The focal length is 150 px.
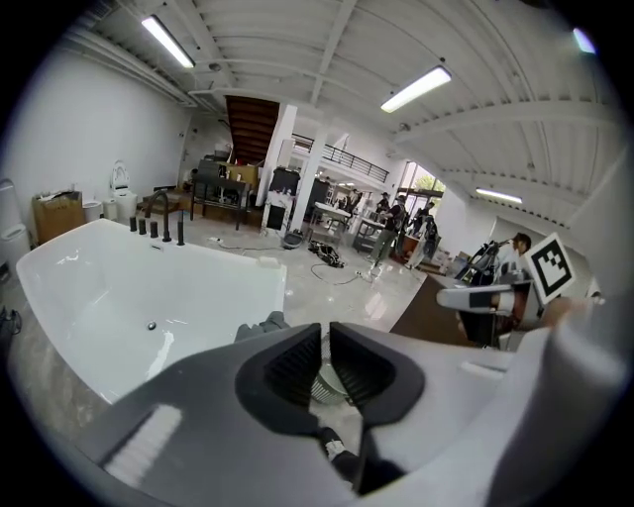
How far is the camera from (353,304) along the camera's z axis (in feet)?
4.999

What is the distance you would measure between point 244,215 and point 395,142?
3.536 meters

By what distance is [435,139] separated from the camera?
2.064 m

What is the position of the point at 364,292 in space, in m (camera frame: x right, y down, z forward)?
(0.558, 0.508, 1.817)

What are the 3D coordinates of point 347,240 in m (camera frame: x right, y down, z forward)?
(0.664, -0.302, 3.594)

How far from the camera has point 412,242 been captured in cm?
349.7

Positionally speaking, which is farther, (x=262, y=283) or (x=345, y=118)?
(x=345, y=118)

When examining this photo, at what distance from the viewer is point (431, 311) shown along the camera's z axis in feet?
2.305

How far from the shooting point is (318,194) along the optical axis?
10.305 ft

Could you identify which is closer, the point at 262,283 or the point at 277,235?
the point at 262,283

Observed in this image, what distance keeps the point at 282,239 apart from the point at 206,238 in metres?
1.171

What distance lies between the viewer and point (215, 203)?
7.604 ft

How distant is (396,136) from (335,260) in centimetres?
295.3

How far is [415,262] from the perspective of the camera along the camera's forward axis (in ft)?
11.371

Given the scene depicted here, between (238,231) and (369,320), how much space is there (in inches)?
93.66

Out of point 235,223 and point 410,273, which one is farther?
point 410,273

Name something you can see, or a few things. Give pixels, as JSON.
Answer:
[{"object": "bathtub", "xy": [100, 288]}, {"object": "cloth", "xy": [261, 324]}]

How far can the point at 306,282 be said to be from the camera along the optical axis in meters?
1.652
